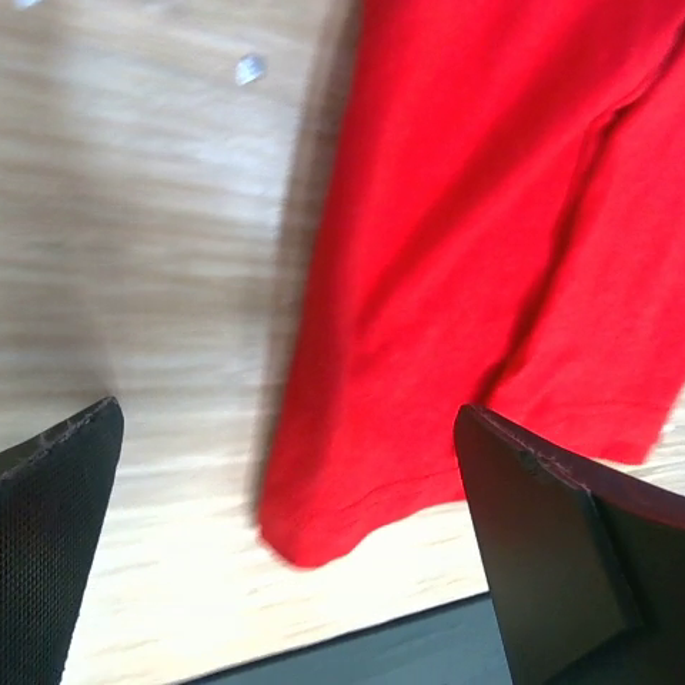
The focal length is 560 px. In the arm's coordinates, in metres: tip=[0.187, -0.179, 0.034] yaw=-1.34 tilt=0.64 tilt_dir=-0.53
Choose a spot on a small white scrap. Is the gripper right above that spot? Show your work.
Small white scrap: pixel (251, 67)
Spot straight below the gripper: (255, 374)
Offset right in the image ≈ 0.000 m
Offset up in the image ≈ 0.084 m
Image right, in the arm's axes = (cos(yaw), sin(yaw)) = (cos(-1.34), sin(-1.34)) = (0.229, -0.973)
Image up, in the arm's axes = (-sin(yaw), cos(yaw)) = (0.973, 0.229)
Move = offset right * image right + offset up * image up = 0.000 * (0.229, -0.973) + 0.084 * (0.973, 0.229) = (0.082, 0.019) m
New position = tip + move = (0.187, -0.179) + (0.082, 0.019) = (0.269, -0.160) m
Distance to move = sqrt(0.082^2 + 0.019^2) = 0.084 m
Lined up (within 0.02 m)? 0.084 >= 0.02, so no
